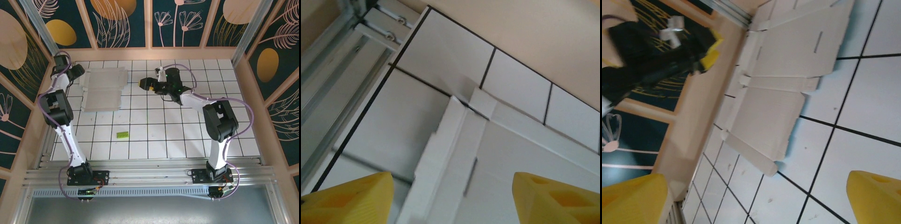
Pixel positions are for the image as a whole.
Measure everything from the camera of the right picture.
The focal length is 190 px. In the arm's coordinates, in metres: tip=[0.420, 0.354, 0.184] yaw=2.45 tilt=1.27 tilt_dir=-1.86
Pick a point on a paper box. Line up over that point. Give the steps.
Paper box: pixel (789, 79)
Spot straight below the gripper: (891, 209)
Gap right in the image ≈ -0.082 m
Gap up in the image ≈ 0.234 m
Image right, in the arm's axes = (cos(yaw), sin(yaw)) = (cos(2.45), sin(2.45)) = (-0.770, 0.638)
Image up, in the arm's axes = (-sin(yaw), cos(yaw)) = (-0.638, -0.770)
Move = gap right · image right + gap up · image up = -0.082 · (-0.770, 0.638) + 0.234 · (-0.638, -0.770) = (-0.086, -0.232) m
Target = tip + move = (0.420, 0.354) + (-0.086, -0.232) = (0.334, 0.122) m
Distance to move = √((-0.086)² + (-0.232)²) = 0.247 m
Lined up to begin with (within 0.02 m)? 0.247 ≥ 0.02, so no
